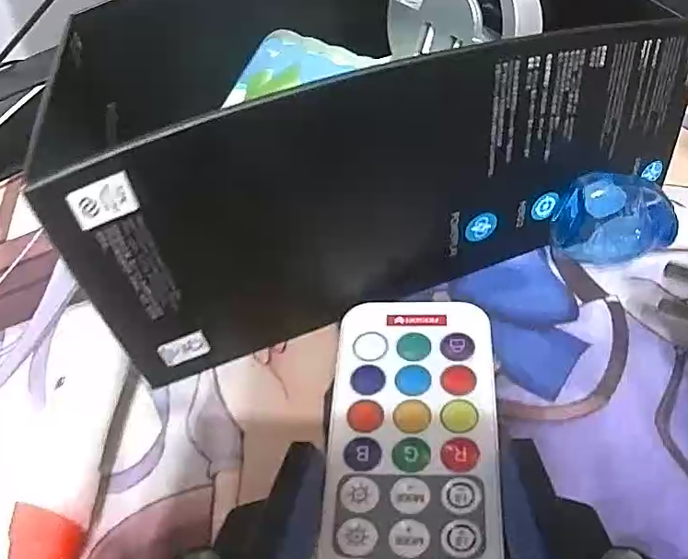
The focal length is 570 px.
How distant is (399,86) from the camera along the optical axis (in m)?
0.11

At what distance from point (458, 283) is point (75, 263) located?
0.10m

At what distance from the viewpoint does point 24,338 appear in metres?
0.17

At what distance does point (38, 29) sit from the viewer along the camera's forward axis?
0.49 meters

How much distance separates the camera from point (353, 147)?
0.12m

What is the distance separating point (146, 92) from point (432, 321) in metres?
0.15

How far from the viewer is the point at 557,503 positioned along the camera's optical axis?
0.296 ft

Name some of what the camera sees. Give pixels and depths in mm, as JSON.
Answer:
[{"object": "white remote", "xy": [412, 463], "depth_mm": 123}, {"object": "open black box", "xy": [362, 175], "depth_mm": 126}]

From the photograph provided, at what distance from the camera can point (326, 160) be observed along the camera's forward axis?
0.12 m

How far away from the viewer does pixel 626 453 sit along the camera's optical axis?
12.2 cm

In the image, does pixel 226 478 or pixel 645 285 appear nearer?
pixel 226 478

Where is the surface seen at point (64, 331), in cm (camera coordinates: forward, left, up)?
(17.3, 9.4, -1.6)

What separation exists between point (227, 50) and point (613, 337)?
0.17m

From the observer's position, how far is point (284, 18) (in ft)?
0.67

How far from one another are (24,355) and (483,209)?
0.15 meters

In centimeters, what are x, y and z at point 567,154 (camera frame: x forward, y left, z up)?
(14.2, -6.0, 3.5)

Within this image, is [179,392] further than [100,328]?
No
